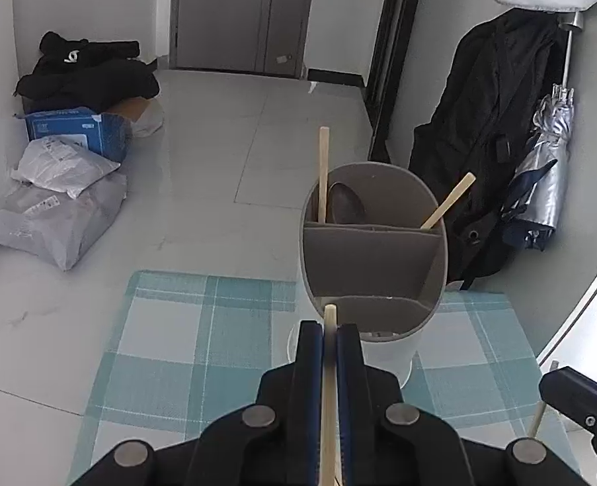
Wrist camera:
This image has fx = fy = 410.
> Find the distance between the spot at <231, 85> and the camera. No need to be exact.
About 87 inches from the camera.
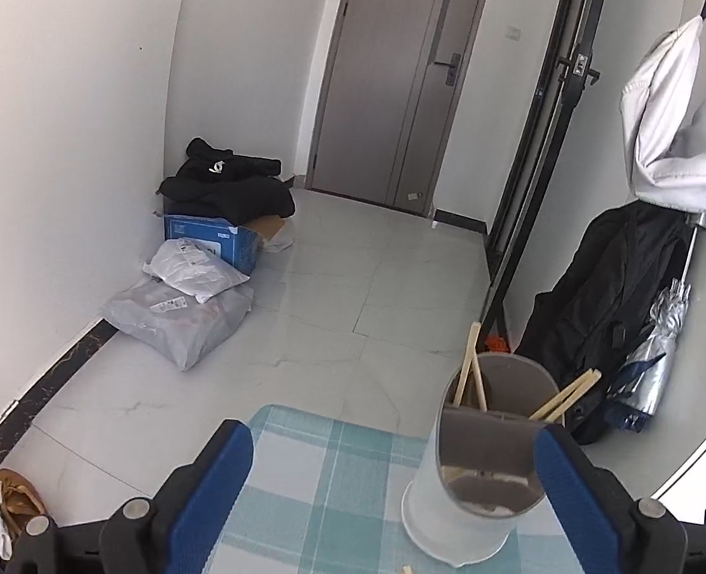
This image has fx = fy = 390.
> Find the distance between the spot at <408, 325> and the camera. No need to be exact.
About 55 inches from the camera.
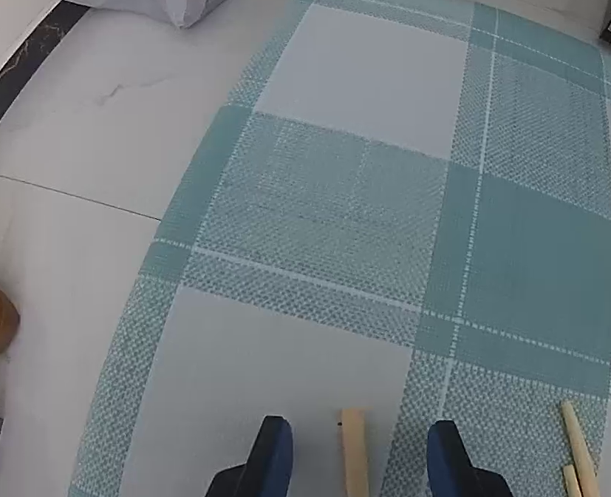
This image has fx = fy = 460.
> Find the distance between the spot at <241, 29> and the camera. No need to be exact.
About 31 inches from the camera.
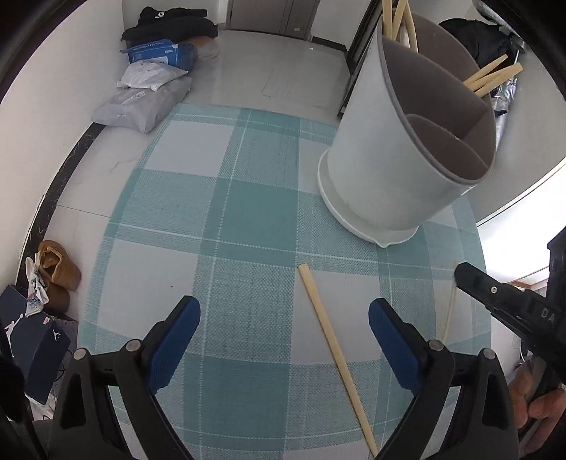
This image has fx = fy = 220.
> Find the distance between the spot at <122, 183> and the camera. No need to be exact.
About 23 inches from the camera.
